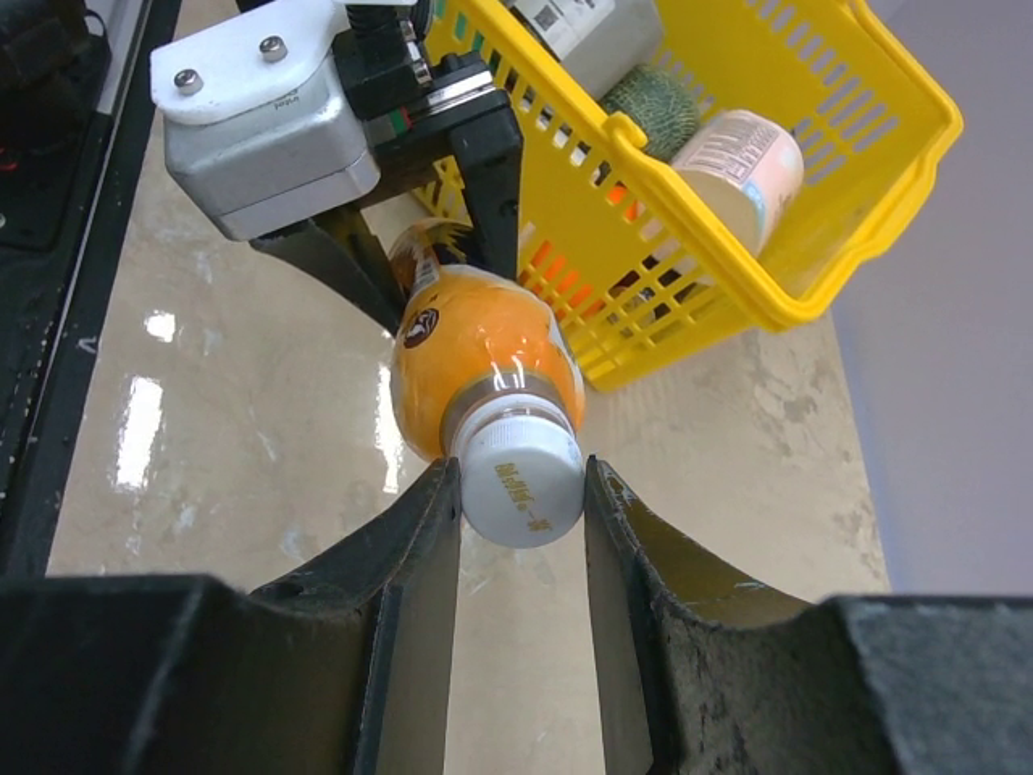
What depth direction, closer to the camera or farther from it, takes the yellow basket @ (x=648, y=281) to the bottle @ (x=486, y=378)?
Closer.

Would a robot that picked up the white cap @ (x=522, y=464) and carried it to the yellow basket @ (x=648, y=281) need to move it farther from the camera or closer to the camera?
Farther.

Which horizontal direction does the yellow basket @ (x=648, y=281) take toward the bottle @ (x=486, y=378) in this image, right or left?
Left.

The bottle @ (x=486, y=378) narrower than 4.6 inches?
Yes.

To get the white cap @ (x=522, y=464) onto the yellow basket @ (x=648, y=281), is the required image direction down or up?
Up.

